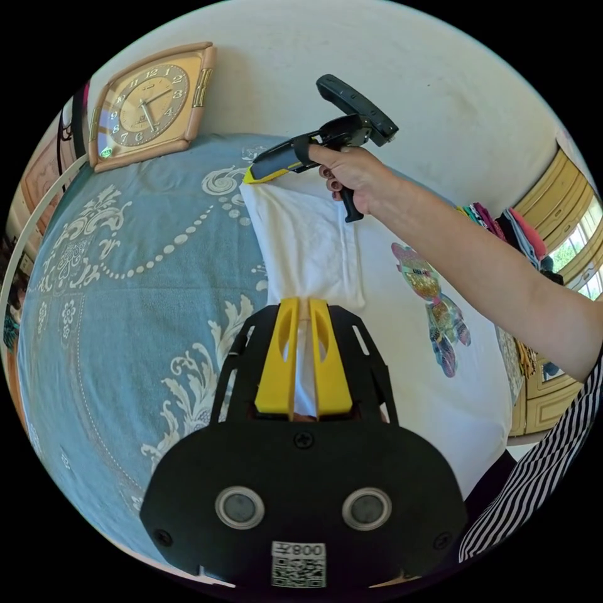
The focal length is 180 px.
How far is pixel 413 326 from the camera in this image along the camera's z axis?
23.7 centimetres

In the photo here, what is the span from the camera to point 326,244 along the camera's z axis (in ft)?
0.810

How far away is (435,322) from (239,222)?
0.354 meters

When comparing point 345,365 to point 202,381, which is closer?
point 345,365

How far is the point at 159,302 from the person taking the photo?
15.7cm

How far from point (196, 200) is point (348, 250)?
26.0 centimetres

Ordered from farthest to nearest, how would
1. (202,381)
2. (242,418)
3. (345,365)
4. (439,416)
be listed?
(439,416), (202,381), (345,365), (242,418)

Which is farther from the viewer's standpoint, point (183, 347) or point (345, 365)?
point (183, 347)

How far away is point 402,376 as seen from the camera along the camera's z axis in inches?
7.87

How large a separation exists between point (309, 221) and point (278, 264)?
0.104m

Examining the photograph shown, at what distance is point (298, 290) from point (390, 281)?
6.08 inches

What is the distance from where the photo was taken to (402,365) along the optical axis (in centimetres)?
20.6

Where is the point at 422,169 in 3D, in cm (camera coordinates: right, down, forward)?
(54.2, -62.9, 54.4)

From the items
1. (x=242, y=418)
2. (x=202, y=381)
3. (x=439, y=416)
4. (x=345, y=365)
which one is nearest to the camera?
(x=242, y=418)

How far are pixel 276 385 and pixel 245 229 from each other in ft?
0.729

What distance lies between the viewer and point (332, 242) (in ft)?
0.824

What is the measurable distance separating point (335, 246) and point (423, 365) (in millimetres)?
220

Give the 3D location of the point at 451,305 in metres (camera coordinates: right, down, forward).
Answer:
(0.306, -0.004, 0.289)

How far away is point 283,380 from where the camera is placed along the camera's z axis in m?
0.071

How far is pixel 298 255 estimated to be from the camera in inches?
8.76

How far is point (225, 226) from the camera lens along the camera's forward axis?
0.219 meters

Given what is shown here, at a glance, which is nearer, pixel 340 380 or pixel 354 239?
pixel 340 380

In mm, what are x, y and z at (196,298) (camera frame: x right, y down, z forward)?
(-117, -9, 173)
